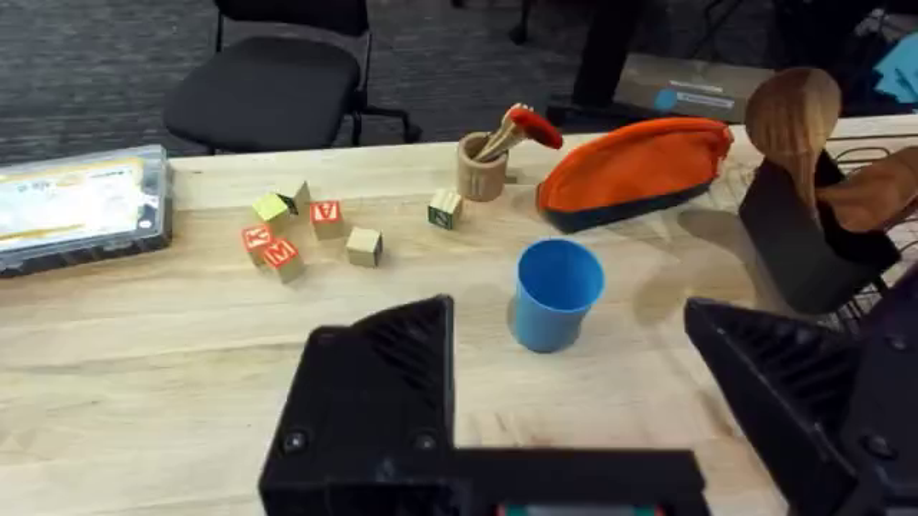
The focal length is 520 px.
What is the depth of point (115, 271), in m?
0.560
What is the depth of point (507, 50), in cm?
225.1
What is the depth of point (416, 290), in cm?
55.5
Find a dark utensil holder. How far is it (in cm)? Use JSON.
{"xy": [824, 263], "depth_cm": 46.3}
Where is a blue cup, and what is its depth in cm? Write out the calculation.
Position in the image: (560, 270)
Edge pixels: (555, 350), (562, 239)
Span in the image = √((562 − 555)² + (350 − 239)²) = 111 px
Real span ≈ 10.7 cm
Depth = focal length × real span / span in the image = 520 × 10.7 / 111 = 50.1 cm
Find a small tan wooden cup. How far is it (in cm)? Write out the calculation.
Position in the image: (479, 177)
Edge pixels: (458, 166), (507, 166)
Span in the image = 507 − 458 = 49 px
Real span ≈ 5.6 cm
Depth = focal length × real span / span in the image = 520 × 5.6 / 49 = 59.4 cm
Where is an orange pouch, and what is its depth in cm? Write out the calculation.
Position in the image: (646, 166)
Edge pixels: (537, 195), (729, 145)
Span in the image = √((729 − 537)² + (195 − 145)²) = 198 px
Real span ≈ 23.1 cm
Depth = focal length × real span / span in the image = 520 × 23.1 / 198 = 60.7 cm
